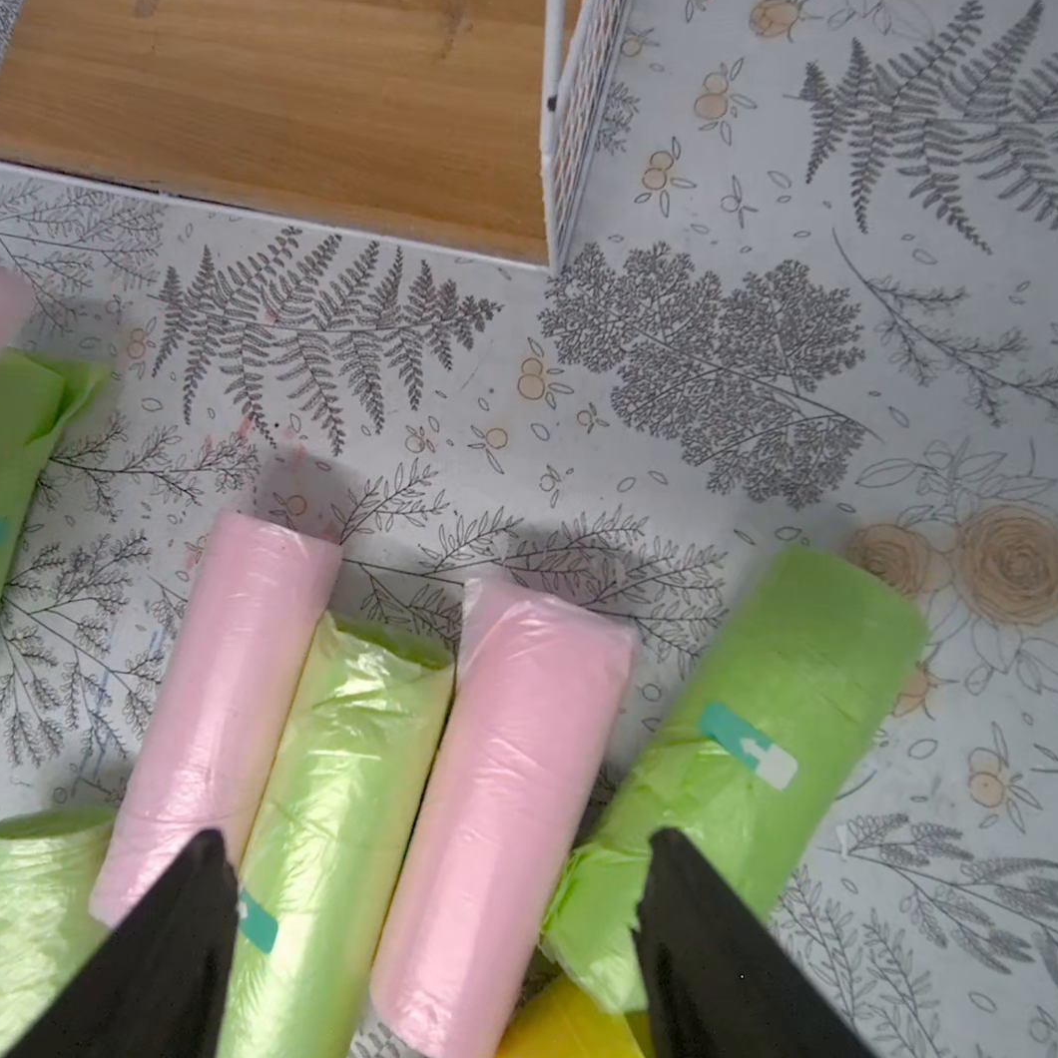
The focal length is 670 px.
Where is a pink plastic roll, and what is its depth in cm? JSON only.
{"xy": [542, 655], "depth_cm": 21.9}
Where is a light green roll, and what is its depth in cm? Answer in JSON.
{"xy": [30, 934], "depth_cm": 23.2}
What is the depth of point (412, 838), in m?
0.23
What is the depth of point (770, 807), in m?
0.20
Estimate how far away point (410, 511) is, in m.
0.28
